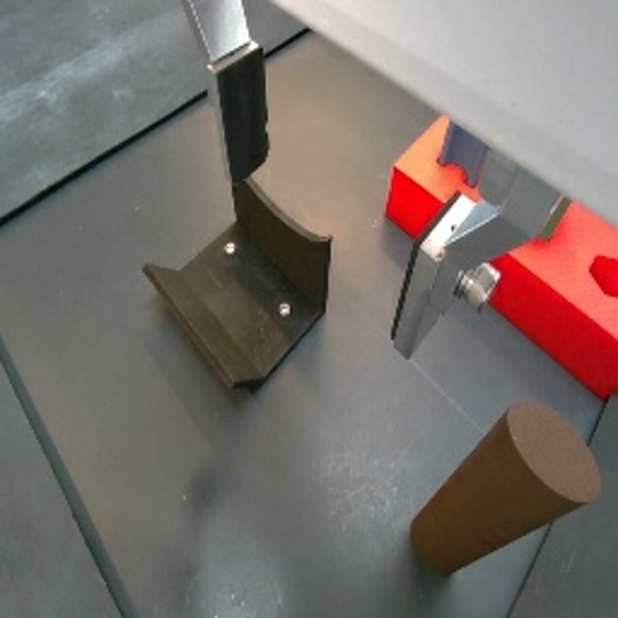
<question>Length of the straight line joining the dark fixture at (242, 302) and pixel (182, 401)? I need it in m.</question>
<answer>0.082 meters</answer>
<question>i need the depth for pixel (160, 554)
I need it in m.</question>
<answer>0.257 meters</answer>
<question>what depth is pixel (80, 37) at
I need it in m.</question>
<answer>0.419 meters</answer>
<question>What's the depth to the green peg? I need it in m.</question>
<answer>not found</answer>
